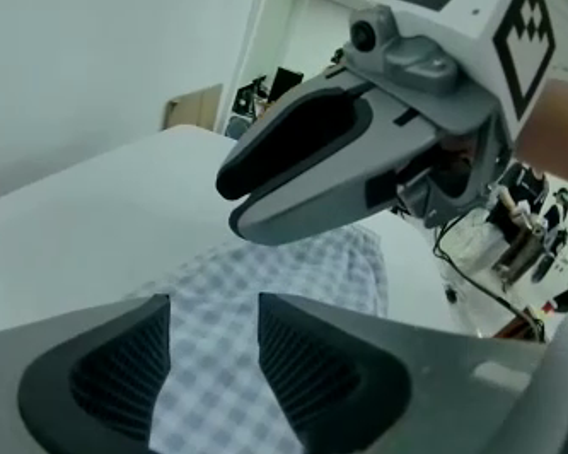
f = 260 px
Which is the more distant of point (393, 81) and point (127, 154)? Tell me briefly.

Point (127, 154) sits farther back.

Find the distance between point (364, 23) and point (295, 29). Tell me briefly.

Around 509.6 centimetres, point to point.

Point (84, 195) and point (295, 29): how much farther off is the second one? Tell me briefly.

I'd say 362.7 centimetres.

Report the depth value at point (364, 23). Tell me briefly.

Approximately 11.0 centimetres.

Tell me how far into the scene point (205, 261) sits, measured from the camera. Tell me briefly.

Depth: 28.1 centimetres.

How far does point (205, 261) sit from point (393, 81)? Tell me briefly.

Roughly 24.4 centimetres.

